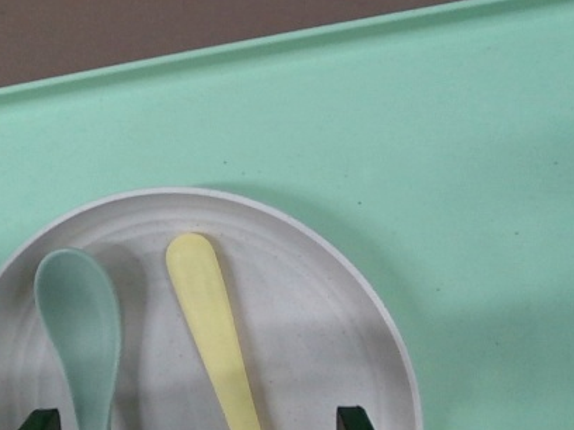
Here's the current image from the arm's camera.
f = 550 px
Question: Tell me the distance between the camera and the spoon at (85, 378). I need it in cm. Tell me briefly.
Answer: It's about 22.2 centimetres away.

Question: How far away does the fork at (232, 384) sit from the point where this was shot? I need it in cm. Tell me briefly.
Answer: About 23.1 centimetres.

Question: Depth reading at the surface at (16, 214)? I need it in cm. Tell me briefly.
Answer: Roughly 24.4 centimetres from the viewpoint.

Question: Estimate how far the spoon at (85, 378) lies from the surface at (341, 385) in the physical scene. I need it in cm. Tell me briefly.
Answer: Approximately 11.0 centimetres.

